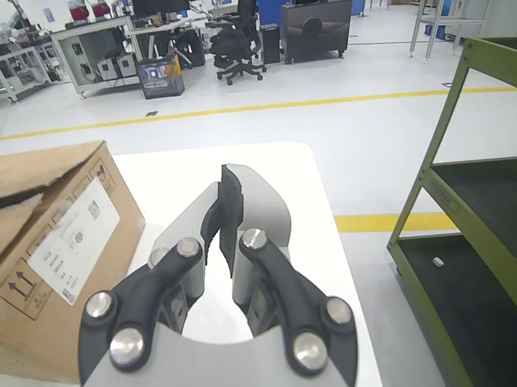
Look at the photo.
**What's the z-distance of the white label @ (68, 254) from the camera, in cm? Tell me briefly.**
From the lens, the white label @ (68, 254) is about 24.4cm away.

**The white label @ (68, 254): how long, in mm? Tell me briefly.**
A ruler laid along the white label @ (68, 254) would read about 116mm.

